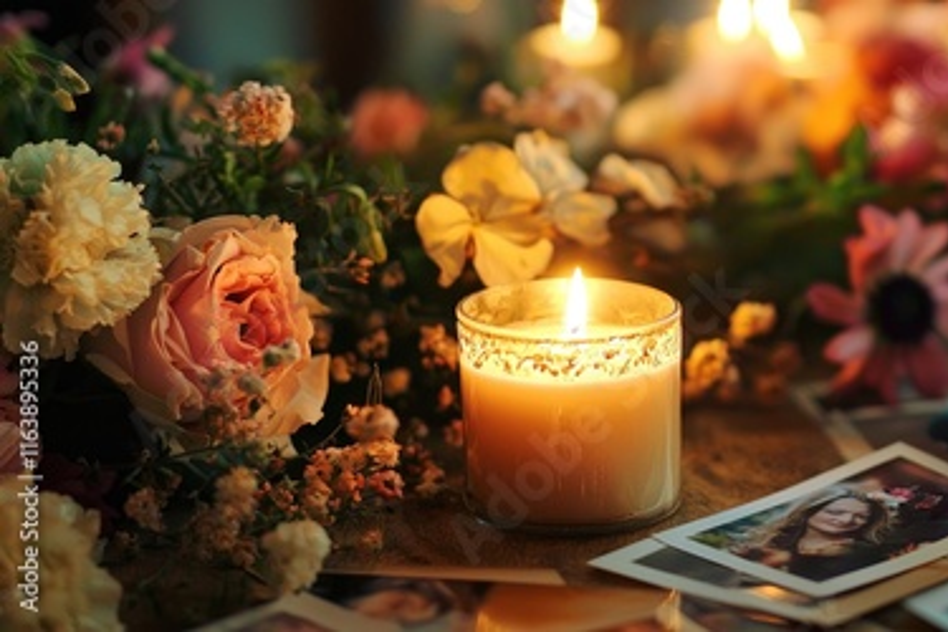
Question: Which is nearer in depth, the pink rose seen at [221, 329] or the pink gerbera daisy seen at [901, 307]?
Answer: The pink rose

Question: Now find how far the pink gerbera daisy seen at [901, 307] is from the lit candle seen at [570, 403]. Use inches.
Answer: 8.1 inches

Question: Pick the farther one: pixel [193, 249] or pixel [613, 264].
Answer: Pixel [613, 264]

